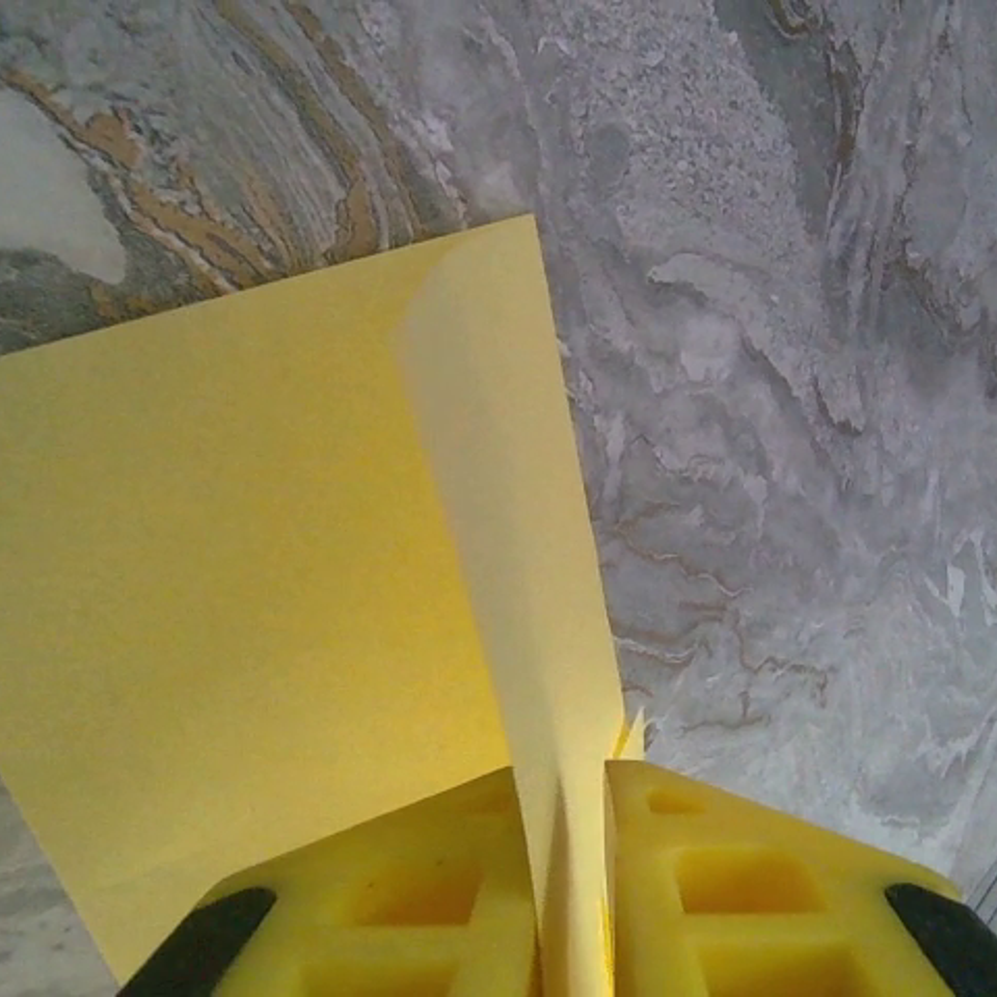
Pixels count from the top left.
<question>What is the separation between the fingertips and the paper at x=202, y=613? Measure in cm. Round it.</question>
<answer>5</answer>
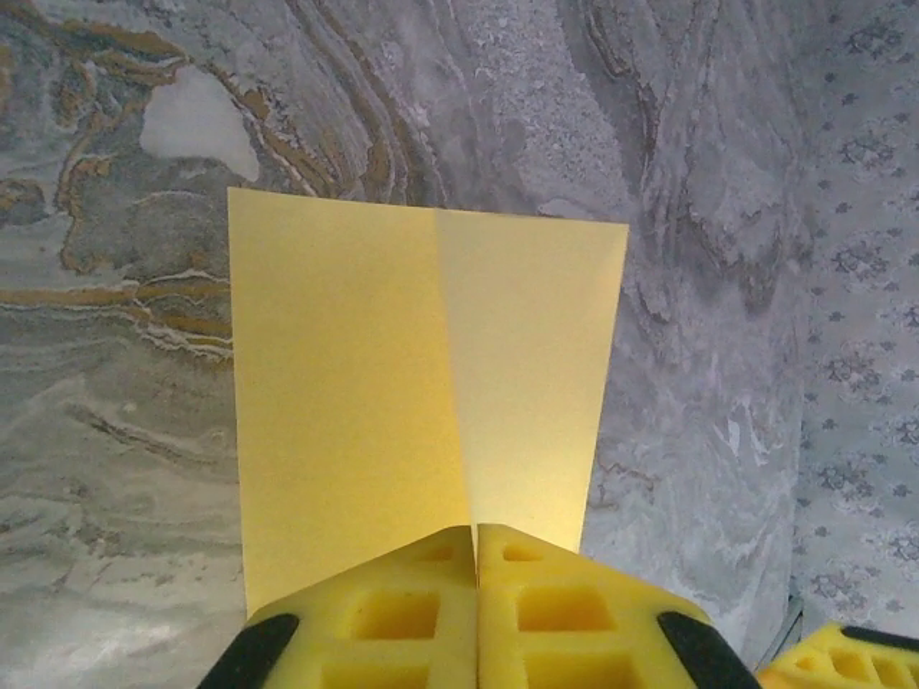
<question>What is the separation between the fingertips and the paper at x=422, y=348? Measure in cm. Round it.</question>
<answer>4</answer>
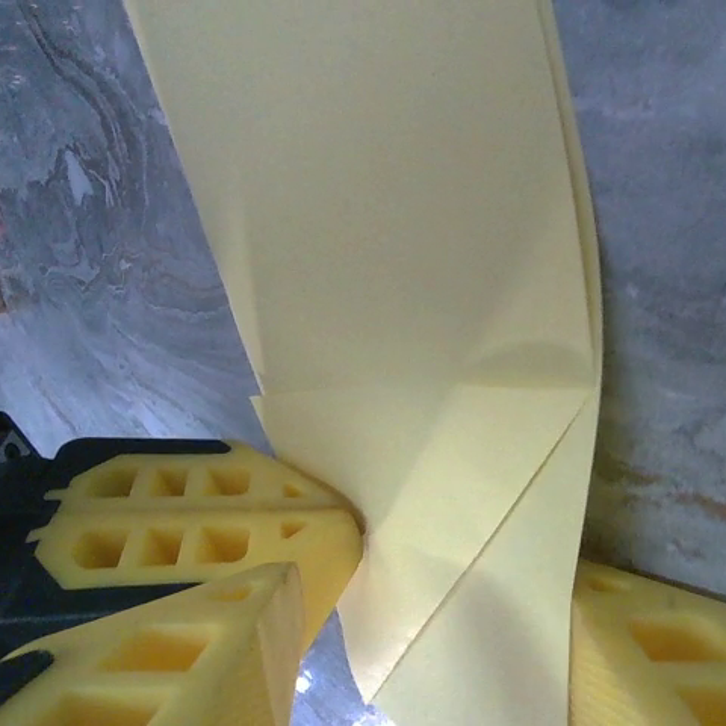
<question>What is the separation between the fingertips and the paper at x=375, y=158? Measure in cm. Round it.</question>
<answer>7</answer>
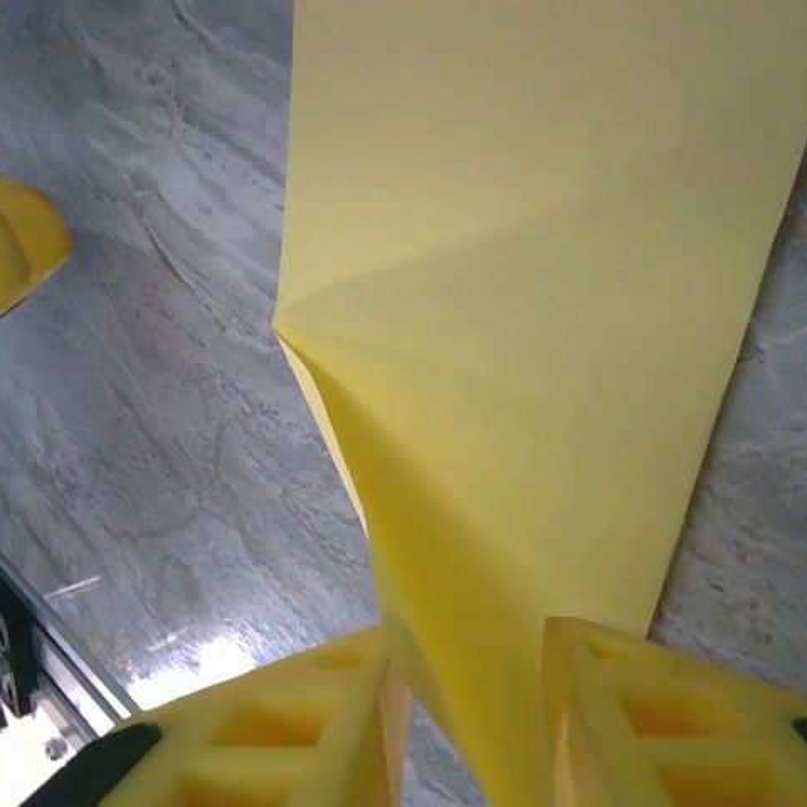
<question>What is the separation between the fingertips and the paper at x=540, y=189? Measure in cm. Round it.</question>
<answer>7</answer>
